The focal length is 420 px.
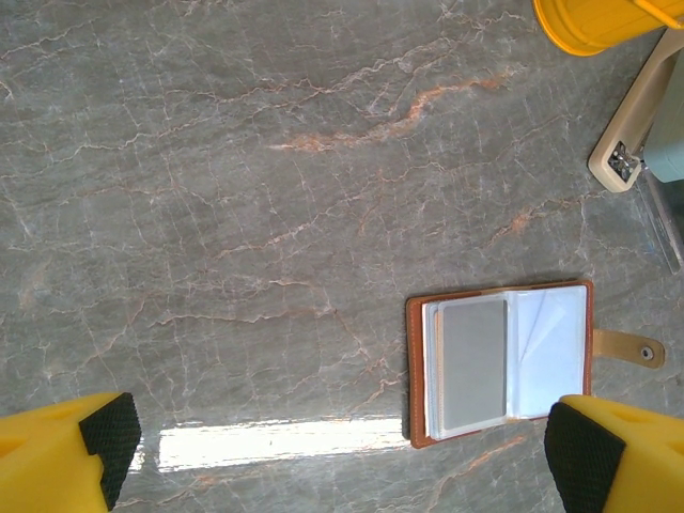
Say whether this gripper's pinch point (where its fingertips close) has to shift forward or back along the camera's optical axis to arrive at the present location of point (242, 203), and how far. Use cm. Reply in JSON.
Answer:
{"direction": "forward", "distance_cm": 14.7}

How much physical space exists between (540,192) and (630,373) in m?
0.18

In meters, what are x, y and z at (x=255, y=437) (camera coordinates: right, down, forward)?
(-0.049, 0.110, 0.256)

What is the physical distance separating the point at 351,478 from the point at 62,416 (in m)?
0.24

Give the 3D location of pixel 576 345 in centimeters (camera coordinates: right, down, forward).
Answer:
(18.5, 6.8, 32.2)

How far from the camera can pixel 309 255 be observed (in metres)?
0.26

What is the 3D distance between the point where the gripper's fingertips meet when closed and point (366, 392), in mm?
192

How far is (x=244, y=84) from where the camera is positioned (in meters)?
0.23

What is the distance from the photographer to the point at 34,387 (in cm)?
21.5

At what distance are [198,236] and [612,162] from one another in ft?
0.99

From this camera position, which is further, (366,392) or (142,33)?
(366,392)

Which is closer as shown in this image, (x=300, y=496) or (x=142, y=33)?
(x=142, y=33)

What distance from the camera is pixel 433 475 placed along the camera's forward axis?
0.986 feet

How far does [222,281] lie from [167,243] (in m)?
0.04

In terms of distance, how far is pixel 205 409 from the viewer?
24.4 cm

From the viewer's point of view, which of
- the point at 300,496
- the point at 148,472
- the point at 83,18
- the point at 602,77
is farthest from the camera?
the point at 602,77

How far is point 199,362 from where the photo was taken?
241 millimetres

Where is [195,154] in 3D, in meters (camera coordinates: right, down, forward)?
(-0.078, -0.057, 0.230)

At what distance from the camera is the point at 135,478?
0.23 meters

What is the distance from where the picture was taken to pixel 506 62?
289 millimetres

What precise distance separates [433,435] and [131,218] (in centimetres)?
23.4

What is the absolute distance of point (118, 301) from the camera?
0.22 m

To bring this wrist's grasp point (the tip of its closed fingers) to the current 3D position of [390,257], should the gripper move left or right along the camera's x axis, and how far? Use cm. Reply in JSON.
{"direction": "right", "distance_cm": 3.4}

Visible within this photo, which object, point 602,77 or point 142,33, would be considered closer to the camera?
point 142,33

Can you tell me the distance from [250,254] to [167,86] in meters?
0.10

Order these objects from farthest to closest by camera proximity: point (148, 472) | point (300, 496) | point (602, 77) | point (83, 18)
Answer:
point (602, 77)
point (300, 496)
point (148, 472)
point (83, 18)

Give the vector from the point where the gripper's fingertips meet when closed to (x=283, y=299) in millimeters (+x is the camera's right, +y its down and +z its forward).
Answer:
(-33, -9, 160)
